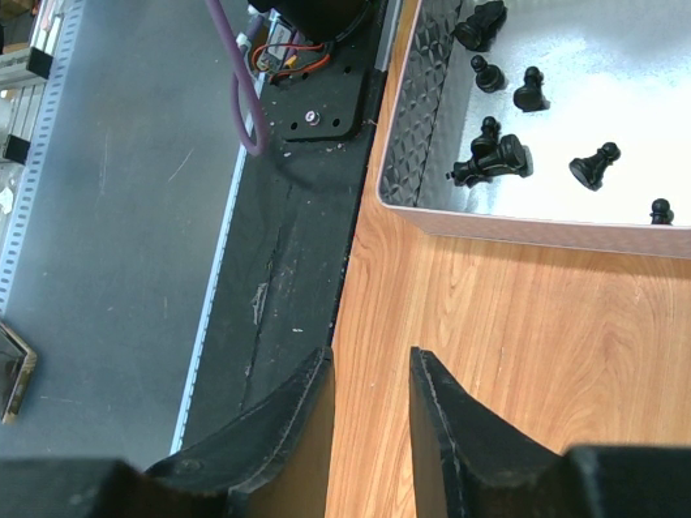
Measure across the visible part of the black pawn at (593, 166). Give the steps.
True size ≈ 2.6 cm
Edges: (580, 180), (615, 145)
Size in pixels = √((615 − 580)² + (180 − 145)²) = 49 px
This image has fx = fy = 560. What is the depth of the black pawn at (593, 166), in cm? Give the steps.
Depth = focal length × true size ÷ size in pixels = 560 × 2.6 ÷ 49 = 29.7 cm
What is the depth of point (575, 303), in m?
0.293
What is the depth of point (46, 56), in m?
0.671
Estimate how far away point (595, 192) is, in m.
0.295
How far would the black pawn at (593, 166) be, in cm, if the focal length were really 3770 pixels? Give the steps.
Depth = focal length × true size ÷ size in pixels = 3770 × 2.6 ÷ 49 = 200.0 cm
